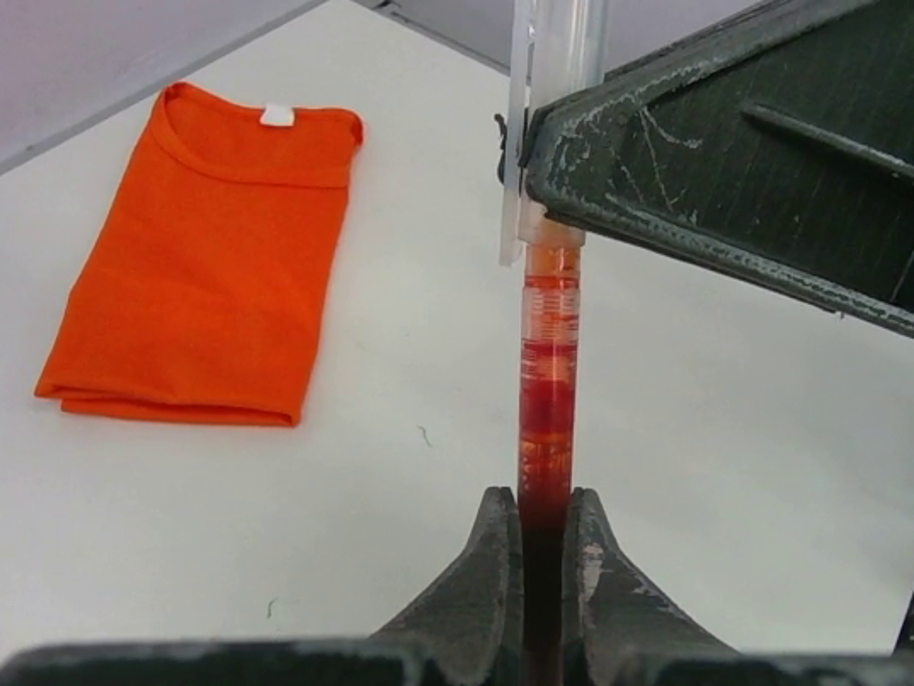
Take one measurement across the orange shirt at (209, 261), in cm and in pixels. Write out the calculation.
Real span: about 15.2 cm
Edge pixels: (99, 238), (325, 286)
Span in pixels = sqrt((325 - 99)^2 + (286 - 238)^2) = 231 px
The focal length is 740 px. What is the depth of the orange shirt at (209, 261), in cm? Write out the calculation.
Distance from the camera = focal length * real span / span in pixels = 740 * 15.2 / 231 = 48.7 cm
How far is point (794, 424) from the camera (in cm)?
51.0
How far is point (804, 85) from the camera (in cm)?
11.5
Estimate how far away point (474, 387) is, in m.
0.491
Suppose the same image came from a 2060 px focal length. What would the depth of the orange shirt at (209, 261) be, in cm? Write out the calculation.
Distance from the camera = focal length * real span / span in pixels = 2060 * 15.2 / 231 = 135.5 cm
